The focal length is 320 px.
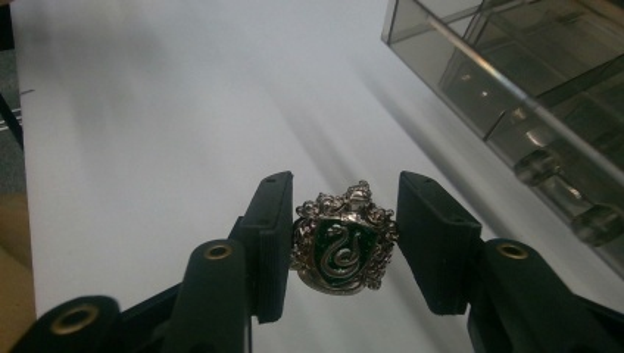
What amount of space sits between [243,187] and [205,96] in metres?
0.085

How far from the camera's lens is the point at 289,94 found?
0.790 ft

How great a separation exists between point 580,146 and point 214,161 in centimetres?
18.0

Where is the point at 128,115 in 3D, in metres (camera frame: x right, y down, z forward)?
(-0.126, -0.042, 0.219)

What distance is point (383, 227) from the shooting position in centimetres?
8.5

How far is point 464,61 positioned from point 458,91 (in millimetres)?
14

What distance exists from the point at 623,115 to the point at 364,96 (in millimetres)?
147

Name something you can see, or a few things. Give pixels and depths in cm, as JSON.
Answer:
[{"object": "crest badge", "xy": [343, 247], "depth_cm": 8.4}]

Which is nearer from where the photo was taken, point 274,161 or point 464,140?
point 274,161

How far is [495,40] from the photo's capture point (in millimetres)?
196

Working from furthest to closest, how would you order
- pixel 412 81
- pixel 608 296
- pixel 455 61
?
pixel 412 81
pixel 608 296
pixel 455 61

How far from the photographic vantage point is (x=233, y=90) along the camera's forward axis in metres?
0.239

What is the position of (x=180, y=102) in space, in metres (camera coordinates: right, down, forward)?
(-0.094, -0.053, 0.229)

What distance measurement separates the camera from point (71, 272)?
6.30 inches

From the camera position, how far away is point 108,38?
261 millimetres

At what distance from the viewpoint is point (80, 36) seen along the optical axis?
0.857 feet

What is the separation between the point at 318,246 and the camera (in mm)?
84

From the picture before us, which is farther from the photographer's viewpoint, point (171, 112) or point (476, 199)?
point (171, 112)
